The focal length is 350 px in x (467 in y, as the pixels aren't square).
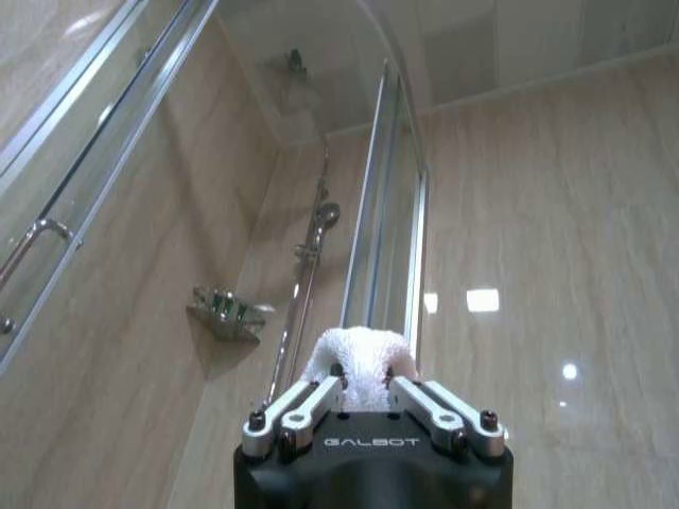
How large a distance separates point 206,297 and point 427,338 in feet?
2.817

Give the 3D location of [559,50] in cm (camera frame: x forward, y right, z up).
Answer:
(127.4, 80.7, 57.9)

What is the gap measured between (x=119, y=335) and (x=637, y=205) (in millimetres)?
1698

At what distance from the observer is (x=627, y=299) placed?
100.6cm

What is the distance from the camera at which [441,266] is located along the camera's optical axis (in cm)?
127.2

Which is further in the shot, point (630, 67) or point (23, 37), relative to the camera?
point (630, 67)

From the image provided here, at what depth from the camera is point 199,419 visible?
1323 millimetres

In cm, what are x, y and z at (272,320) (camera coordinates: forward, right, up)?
(143.0, -29.4, -19.5)

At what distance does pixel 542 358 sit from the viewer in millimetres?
1011

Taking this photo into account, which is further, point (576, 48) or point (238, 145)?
point (238, 145)

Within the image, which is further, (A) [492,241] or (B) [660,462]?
(A) [492,241]

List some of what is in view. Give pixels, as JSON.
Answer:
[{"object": "towel", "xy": [357, 366]}]

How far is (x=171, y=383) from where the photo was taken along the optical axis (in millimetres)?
1255

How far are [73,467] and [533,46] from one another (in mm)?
1810

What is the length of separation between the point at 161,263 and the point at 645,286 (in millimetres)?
1560

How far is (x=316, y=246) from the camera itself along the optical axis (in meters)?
1.433

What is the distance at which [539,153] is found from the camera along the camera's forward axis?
1.328 metres

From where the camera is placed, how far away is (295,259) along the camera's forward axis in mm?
1496
